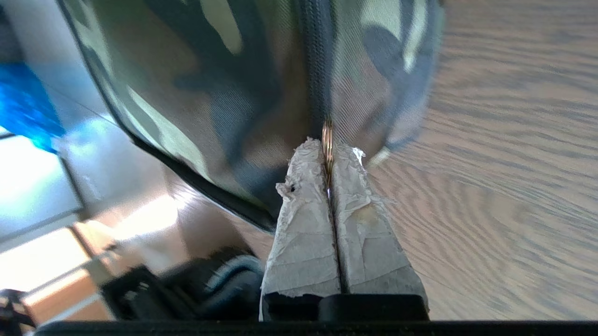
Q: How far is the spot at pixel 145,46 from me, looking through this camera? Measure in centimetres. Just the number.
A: 22.5
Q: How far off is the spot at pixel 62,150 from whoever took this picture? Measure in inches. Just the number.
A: 68.5
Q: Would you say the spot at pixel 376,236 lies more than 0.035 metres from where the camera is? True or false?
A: true
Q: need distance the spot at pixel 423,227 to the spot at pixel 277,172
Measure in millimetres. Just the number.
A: 213
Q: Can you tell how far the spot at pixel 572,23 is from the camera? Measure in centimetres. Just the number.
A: 19.1
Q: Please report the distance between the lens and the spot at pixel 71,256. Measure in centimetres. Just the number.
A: 250.2
